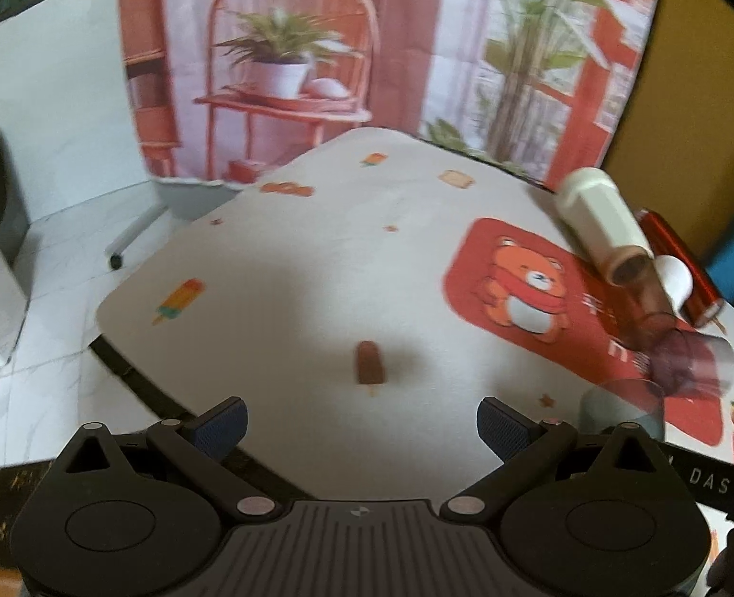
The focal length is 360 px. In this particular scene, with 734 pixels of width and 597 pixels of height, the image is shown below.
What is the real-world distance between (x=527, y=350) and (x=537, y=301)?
2.58 inches

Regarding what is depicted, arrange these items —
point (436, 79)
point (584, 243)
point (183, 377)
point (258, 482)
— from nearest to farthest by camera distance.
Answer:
point (258, 482) < point (183, 377) < point (584, 243) < point (436, 79)

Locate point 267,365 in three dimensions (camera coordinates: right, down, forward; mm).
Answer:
(-71, 47, 244)

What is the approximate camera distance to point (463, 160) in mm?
512

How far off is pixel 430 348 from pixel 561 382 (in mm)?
117

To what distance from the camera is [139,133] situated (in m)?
0.867

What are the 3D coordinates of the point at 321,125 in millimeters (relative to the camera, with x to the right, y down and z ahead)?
(-102, -393, 740)

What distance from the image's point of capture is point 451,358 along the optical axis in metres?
0.265

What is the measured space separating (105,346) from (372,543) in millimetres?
283

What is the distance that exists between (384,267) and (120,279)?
1017mm

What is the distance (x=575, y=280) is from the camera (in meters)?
0.350

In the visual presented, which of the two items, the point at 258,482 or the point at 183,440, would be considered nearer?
the point at 183,440

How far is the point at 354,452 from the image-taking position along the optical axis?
210 millimetres

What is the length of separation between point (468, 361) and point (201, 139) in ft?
3.079

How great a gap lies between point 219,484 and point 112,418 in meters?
0.878

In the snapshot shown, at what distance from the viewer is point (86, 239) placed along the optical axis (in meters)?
1.074

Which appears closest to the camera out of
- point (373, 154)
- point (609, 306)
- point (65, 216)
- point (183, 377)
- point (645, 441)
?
point (645, 441)

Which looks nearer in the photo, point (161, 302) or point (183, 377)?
point (183, 377)

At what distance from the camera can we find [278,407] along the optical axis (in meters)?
0.224

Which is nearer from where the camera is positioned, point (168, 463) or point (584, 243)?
point (168, 463)

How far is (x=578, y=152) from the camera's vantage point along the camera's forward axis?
0.595m

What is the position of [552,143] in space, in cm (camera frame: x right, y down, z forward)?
(37.3, -31.6, 60.1)

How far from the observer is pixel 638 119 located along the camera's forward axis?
1.543 feet
